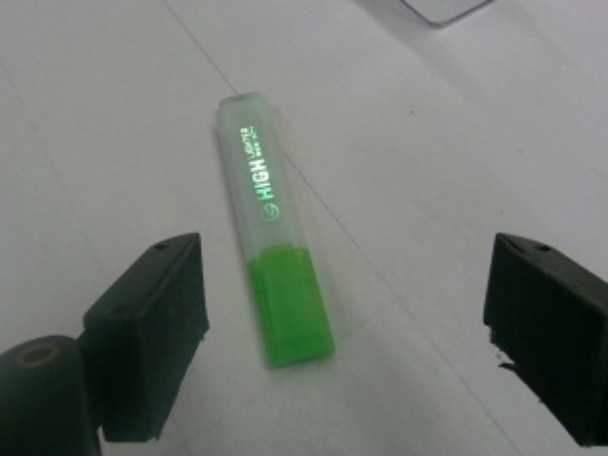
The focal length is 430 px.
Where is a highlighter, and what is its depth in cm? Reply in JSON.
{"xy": [271, 224], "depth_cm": 16.4}
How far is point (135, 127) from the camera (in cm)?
20.3
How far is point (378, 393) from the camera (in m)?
0.15
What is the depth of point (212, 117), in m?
0.20
